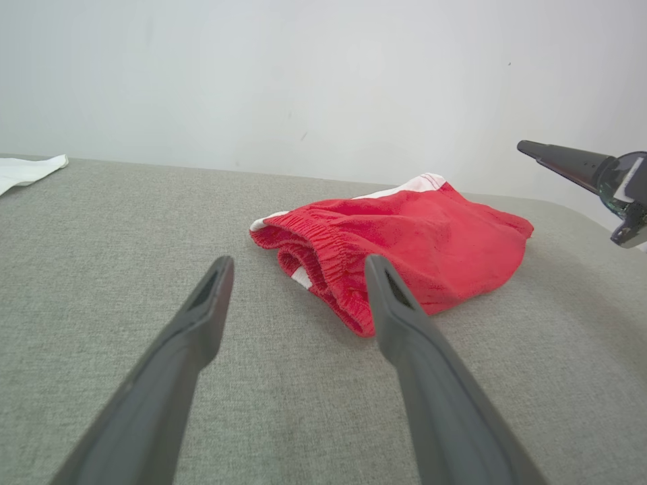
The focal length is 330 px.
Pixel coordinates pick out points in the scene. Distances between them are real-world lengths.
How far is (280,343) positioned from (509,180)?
788 mm

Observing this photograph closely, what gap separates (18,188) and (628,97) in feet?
3.572

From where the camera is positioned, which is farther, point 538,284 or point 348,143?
point 348,143

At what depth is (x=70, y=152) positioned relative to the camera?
52.3 cm

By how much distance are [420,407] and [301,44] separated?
22.97 inches

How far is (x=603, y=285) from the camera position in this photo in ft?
1.176

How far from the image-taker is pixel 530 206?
1.818 ft

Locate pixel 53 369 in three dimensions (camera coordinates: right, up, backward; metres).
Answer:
(-0.130, -0.062, -0.149)

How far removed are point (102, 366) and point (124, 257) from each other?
8.4 centimetres

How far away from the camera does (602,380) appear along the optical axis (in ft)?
0.795

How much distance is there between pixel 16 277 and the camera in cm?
18.3

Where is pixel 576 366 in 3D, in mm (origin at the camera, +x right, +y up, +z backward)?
(178, -88, -247)

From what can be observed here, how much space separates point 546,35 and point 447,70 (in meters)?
0.200

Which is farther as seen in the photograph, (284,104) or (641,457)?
(284,104)

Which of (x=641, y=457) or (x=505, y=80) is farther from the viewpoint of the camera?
(x=505, y=80)

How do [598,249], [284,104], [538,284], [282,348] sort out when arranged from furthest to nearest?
[284,104] → [598,249] → [538,284] → [282,348]

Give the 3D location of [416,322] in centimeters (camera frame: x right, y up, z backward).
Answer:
(2.2, -1.9, -8.0)

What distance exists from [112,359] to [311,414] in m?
0.104

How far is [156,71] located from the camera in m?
0.493

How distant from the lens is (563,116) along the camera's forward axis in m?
0.740

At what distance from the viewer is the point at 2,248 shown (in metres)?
0.199

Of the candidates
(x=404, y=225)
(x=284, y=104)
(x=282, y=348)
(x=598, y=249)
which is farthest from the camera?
(x=284, y=104)

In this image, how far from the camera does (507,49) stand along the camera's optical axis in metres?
0.623
